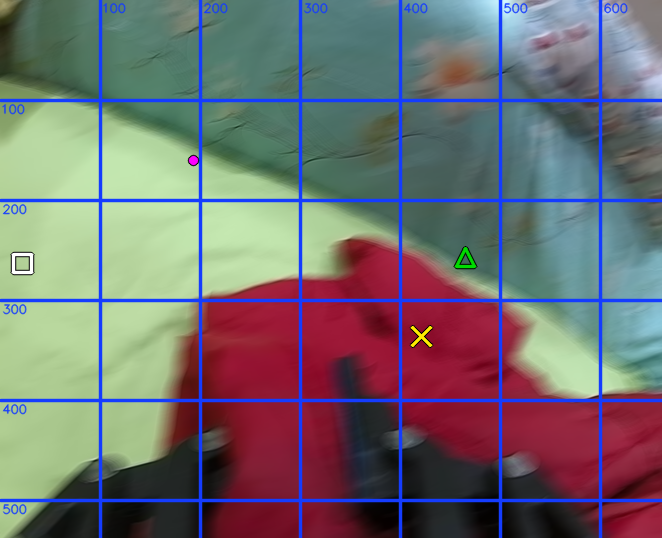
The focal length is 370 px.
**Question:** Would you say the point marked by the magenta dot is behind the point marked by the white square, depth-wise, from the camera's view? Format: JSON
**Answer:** {"answer": true}

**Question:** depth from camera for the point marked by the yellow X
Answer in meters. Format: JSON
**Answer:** {"answer_m": 0.367}

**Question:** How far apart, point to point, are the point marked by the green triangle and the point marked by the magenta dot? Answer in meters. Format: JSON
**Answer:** {"answer_m": 0.398}

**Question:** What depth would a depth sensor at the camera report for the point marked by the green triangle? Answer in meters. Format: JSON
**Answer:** {"answer_m": 0.531}

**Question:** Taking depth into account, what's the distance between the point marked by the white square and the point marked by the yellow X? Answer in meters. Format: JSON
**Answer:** {"answer_m": 0.383}

